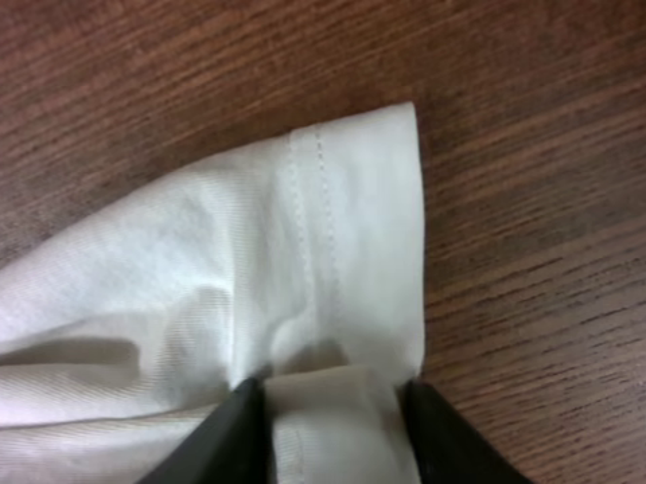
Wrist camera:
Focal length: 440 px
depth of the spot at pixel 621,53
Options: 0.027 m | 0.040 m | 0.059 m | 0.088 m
0.088 m
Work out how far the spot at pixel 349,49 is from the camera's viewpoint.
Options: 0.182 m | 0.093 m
0.093 m
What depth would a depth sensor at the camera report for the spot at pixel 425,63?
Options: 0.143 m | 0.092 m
0.092 m
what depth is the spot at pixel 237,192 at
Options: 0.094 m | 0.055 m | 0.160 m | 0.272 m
0.094 m
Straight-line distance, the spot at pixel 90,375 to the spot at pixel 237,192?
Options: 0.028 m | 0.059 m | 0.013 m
0.059 m
